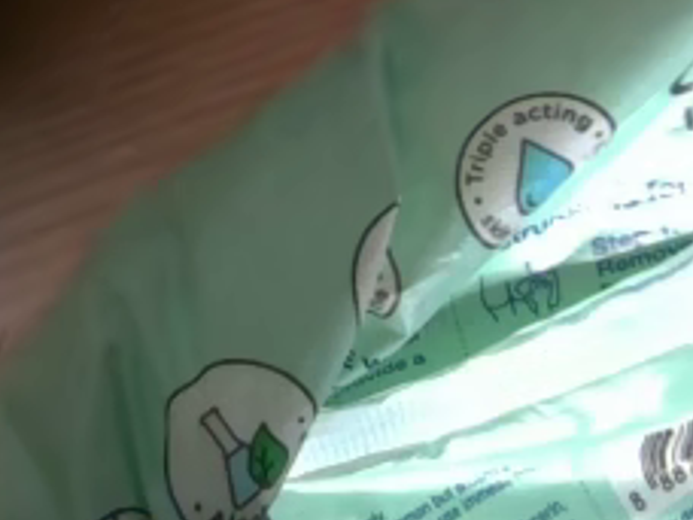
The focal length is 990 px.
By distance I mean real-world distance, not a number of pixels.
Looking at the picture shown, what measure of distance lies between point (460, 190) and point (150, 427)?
1.17 inches

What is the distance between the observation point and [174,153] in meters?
0.175

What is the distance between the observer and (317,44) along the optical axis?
0.187m

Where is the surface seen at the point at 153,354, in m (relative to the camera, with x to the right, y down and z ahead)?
(-0.014, 0.007, 0.069)

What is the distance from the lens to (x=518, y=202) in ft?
0.262

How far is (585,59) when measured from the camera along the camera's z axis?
8.0 cm

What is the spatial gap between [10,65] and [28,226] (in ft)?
0.093

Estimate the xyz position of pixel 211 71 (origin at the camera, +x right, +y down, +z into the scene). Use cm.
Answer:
(-2.4, -3.3, 17.4)

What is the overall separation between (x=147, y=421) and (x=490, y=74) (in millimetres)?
37

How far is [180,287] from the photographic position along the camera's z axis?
0.071m

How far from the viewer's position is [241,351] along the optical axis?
6.9cm

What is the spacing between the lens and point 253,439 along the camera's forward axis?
6.8 cm

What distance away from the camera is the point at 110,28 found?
0.517ft

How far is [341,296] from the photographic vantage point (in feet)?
0.233

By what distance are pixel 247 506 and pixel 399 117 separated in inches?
1.25

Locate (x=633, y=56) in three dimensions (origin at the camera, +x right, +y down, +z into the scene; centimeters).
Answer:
(2.1, -1.6, 8.1)
